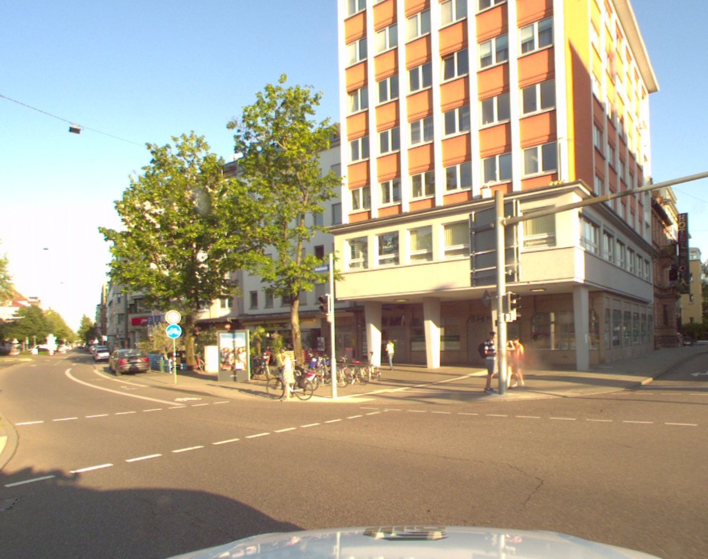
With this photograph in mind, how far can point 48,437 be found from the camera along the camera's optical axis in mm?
9421

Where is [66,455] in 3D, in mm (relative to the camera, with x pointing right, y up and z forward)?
(-4245, -2616, 7682)

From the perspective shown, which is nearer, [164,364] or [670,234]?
[164,364]

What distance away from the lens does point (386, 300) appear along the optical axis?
30410 millimetres

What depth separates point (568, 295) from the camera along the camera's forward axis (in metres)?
27.5

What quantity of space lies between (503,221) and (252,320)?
32057 millimetres

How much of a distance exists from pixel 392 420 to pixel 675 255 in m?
55.1

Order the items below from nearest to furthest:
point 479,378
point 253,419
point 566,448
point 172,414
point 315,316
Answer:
point 566,448 < point 253,419 < point 172,414 < point 479,378 < point 315,316

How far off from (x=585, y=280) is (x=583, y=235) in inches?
85.3

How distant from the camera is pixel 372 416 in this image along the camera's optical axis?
10.8 m

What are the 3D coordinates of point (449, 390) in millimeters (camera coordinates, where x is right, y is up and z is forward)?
(3272, -3712, 16575)

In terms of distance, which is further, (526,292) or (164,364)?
(164,364)

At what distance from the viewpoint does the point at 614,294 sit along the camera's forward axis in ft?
92.8

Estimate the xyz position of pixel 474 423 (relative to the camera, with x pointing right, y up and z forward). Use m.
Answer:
(2.36, -2.76, 9.39)

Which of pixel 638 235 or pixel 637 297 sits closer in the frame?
pixel 637 297

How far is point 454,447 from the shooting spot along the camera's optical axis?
7.12 meters

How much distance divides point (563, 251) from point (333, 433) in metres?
16.2

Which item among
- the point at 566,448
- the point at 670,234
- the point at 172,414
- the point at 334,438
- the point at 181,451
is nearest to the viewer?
the point at 566,448

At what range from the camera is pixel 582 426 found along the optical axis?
27.6ft

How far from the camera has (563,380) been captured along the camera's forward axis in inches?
718

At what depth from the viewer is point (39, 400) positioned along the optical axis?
17197 mm

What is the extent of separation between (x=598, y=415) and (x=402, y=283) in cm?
1729

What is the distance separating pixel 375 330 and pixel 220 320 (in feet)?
63.7
